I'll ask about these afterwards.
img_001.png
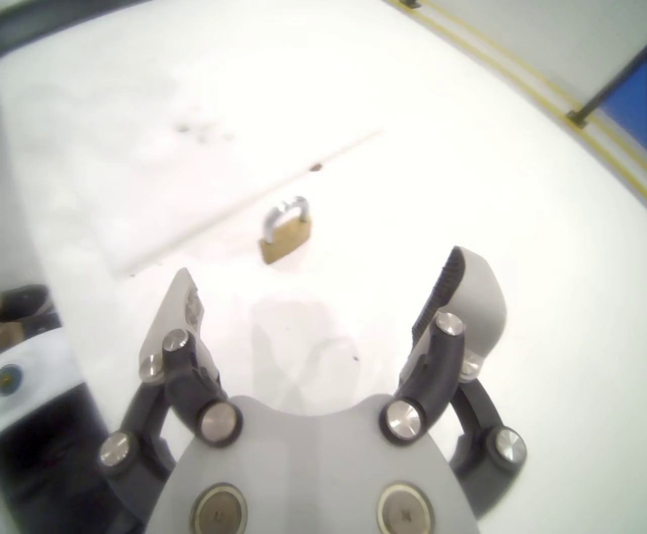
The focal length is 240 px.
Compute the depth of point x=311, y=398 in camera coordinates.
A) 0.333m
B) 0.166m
B)
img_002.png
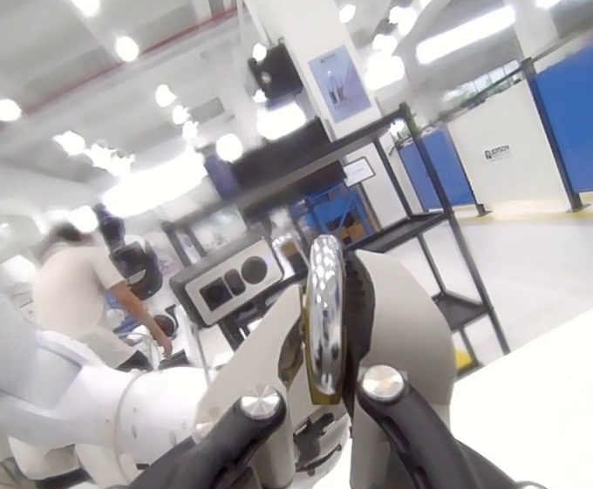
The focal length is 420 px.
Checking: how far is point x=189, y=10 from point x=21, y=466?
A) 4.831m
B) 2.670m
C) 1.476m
A)
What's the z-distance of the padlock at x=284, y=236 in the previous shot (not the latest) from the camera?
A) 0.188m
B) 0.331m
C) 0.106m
A)
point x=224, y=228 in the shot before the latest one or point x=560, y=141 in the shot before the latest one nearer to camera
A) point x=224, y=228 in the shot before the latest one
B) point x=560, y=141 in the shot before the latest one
A)
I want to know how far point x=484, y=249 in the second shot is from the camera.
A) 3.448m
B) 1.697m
A)
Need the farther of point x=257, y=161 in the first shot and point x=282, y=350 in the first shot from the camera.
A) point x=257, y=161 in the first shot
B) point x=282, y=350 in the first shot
A)
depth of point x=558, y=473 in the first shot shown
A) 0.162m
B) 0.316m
A)
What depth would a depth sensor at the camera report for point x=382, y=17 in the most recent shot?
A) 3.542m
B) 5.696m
B)
